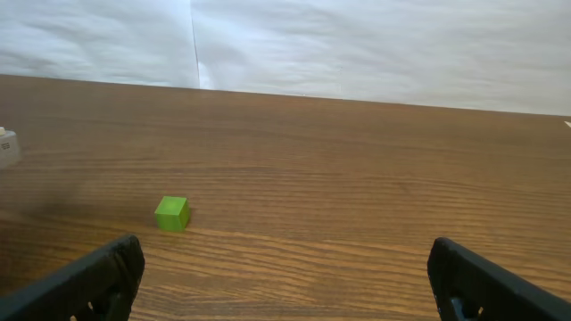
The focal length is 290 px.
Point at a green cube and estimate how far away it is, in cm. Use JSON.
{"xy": [172, 214], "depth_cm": 31.0}
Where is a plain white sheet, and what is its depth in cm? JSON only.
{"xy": [375, 45], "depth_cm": 57.1}
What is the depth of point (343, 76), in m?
0.61
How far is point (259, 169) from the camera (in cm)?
42.0
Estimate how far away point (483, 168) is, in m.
0.45
